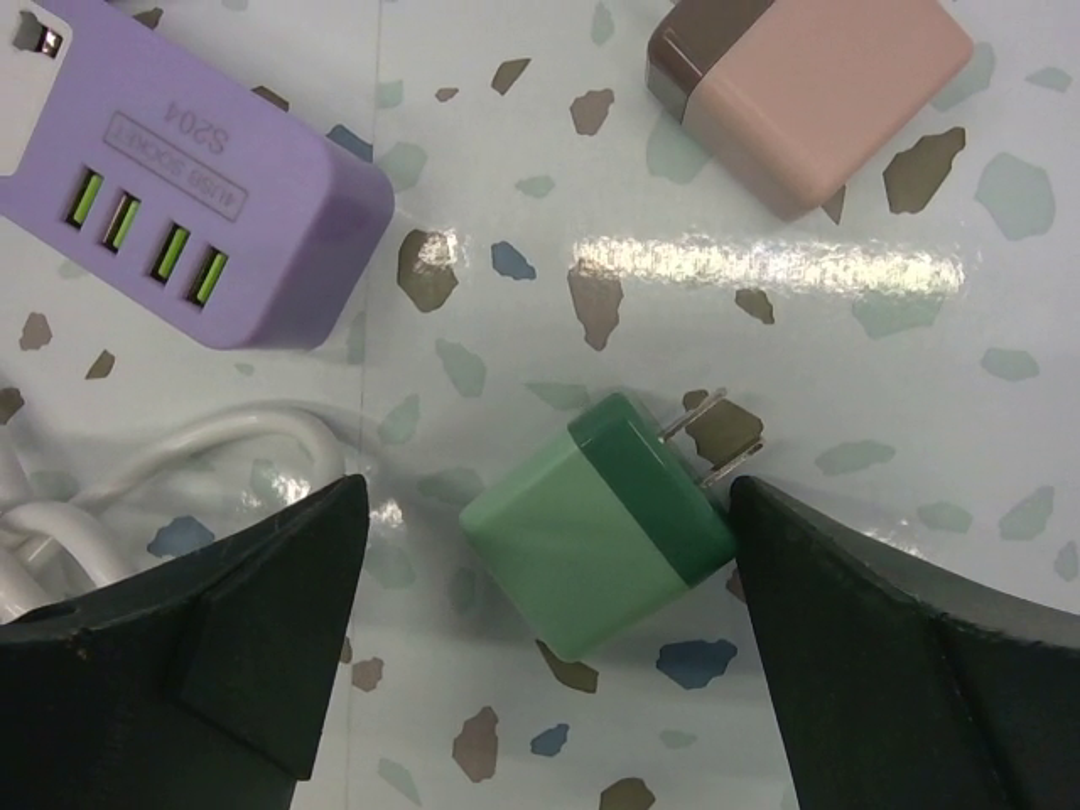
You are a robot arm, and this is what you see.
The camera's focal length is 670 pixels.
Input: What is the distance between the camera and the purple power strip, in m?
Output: 0.131
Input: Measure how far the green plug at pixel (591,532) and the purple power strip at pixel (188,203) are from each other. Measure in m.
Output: 0.105
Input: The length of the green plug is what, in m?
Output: 0.067
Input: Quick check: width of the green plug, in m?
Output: 0.043
